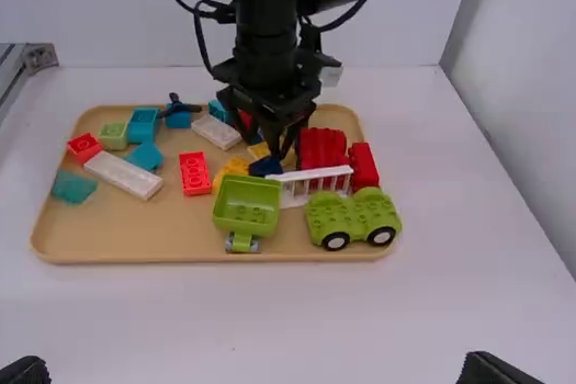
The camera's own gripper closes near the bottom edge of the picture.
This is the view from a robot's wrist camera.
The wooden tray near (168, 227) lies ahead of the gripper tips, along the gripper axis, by 34.5 cm.
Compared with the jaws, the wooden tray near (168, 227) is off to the left.
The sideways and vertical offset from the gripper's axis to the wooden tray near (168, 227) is 9.4 cm left and 13.7 cm down.
